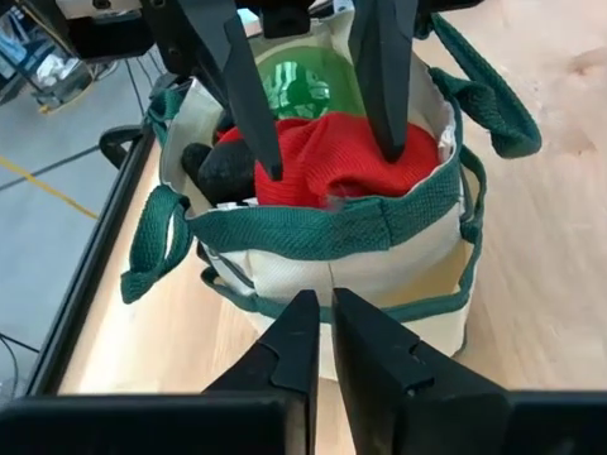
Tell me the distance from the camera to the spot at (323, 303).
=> 0.16 m
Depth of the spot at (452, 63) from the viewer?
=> 0.40 m
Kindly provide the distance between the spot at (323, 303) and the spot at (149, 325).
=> 0.24 m
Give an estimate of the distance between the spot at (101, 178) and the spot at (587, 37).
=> 2.69 m
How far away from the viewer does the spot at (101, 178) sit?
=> 2.55 m
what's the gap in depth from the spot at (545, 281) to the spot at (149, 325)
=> 0.11 m
